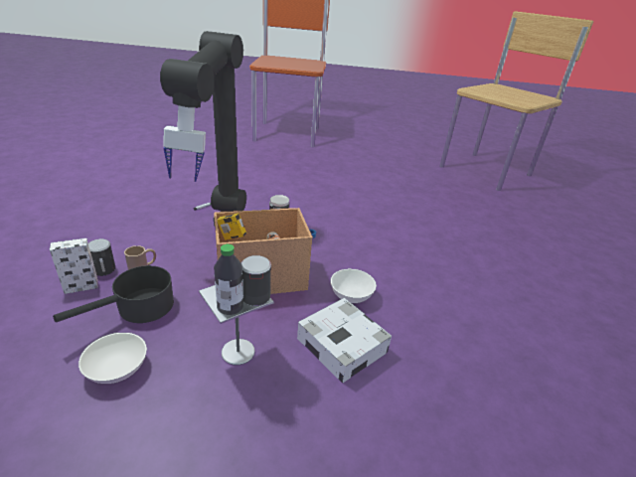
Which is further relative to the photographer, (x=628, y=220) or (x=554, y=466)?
(x=628, y=220)

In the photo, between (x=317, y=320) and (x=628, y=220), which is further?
(x=628, y=220)

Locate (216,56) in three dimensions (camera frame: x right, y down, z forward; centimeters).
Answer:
(-32.0, -57.2, 128.8)

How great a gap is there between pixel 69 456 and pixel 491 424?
3.287 feet

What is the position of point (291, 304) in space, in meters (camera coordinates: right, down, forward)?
(-0.088, 0.221, 1.374)

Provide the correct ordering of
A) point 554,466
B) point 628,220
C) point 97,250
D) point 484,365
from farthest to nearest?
point 628,220
point 97,250
point 484,365
point 554,466

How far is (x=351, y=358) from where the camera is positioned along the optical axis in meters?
1.109

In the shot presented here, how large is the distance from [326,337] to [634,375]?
934mm

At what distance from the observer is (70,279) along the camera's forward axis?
4.313 ft

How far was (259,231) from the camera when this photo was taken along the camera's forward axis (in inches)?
58.67

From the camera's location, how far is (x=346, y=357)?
111.1 cm

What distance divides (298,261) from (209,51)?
2.364ft

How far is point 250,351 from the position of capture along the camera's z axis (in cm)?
118.2

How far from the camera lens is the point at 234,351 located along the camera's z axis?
1.177 metres

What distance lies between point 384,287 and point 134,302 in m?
0.828

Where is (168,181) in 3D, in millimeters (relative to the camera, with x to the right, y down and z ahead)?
(-757, -289, 2078)

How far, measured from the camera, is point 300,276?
1.403 m

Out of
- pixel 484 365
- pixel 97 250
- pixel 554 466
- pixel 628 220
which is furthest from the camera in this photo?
pixel 628 220

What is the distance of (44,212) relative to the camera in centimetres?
174.2

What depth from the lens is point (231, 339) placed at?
4.019ft

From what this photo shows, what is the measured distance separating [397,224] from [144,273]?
1.094 metres

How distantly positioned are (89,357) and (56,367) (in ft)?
0.307

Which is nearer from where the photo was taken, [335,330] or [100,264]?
[335,330]
